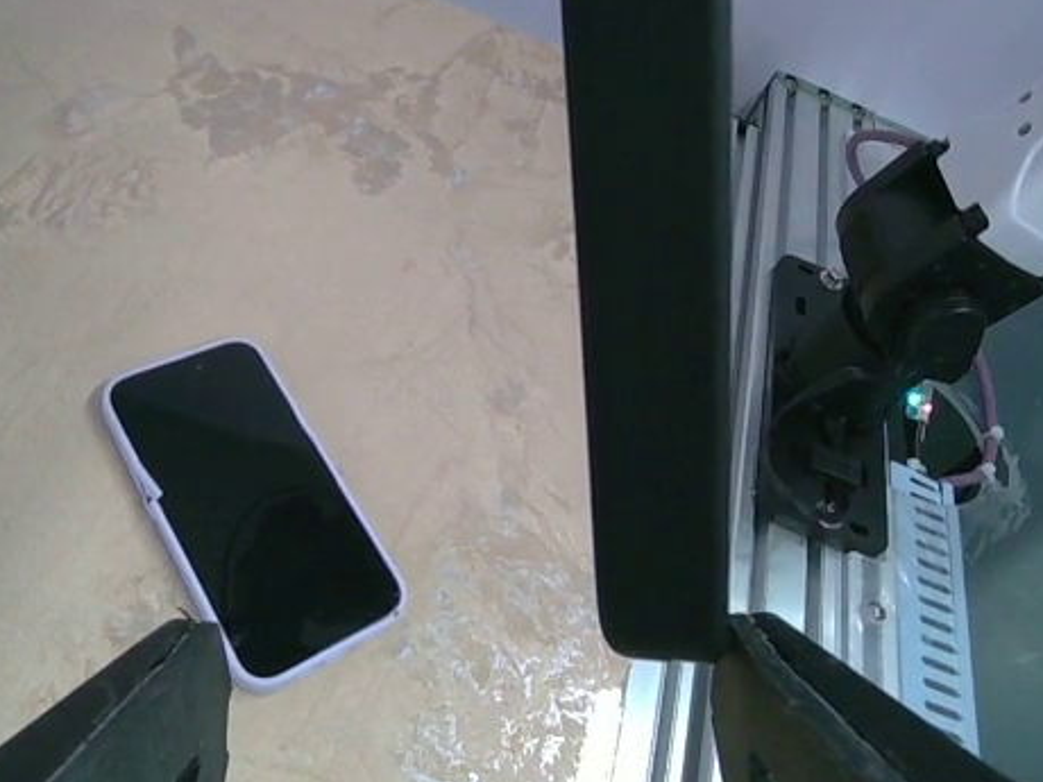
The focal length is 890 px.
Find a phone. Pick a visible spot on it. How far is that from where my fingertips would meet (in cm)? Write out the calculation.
Where the fingertips would meet: pixel (468, 667), depth ≈ 9.5 cm
Phone: pixel (252, 513), depth ≈ 36.3 cm
Ahead = object depth − fingertip depth = 36.3 − 9.5 = 26.8 cm
Right of the fingertips ≈ -8.5 cm
Down from the fingertips ≈ 3.2 cm
Distance = √(ahead² + right² + down²) = √(26.8² + (-8.5)² + 3.2²) = 28.3 cm
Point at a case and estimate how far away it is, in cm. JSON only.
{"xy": [645, 216], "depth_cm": 6.9}
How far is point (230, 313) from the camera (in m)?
0.432
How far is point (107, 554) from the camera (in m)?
0.348
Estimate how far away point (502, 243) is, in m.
0.514
